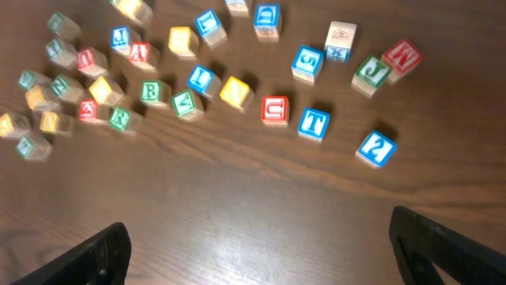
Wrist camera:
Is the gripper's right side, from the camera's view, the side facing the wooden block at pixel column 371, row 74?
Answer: Yes
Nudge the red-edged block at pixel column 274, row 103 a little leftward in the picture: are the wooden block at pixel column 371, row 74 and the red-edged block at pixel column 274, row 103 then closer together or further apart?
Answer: Further apart
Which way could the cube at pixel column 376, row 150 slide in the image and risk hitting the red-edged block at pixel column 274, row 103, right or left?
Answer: Left
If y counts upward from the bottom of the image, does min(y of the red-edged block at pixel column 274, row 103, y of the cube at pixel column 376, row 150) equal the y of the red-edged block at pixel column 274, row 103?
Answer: No
